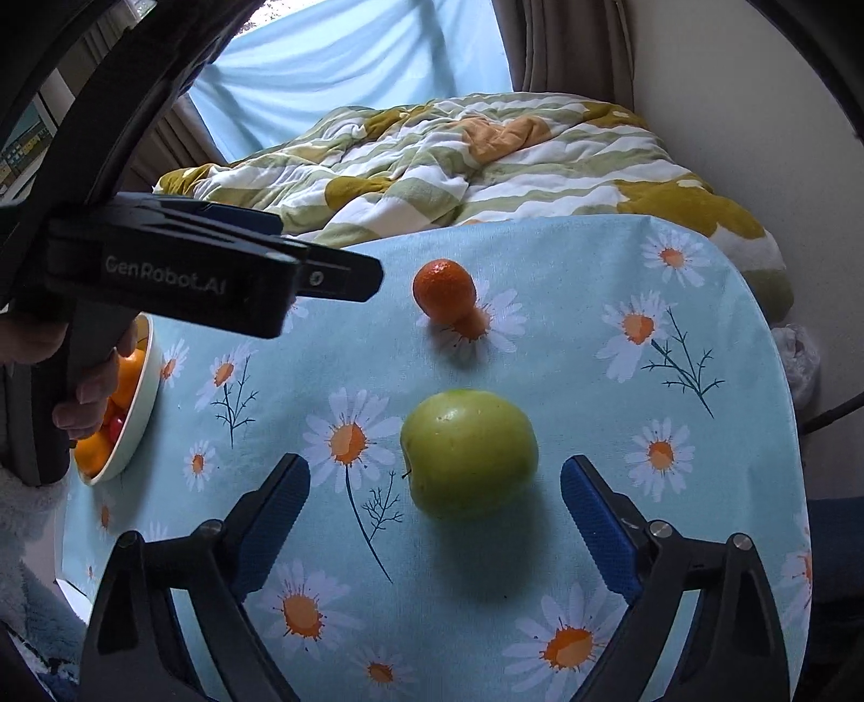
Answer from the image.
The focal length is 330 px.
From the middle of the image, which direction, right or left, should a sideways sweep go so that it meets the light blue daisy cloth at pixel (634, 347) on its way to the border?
right
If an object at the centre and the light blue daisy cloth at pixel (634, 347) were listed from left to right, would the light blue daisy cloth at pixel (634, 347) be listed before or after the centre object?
after
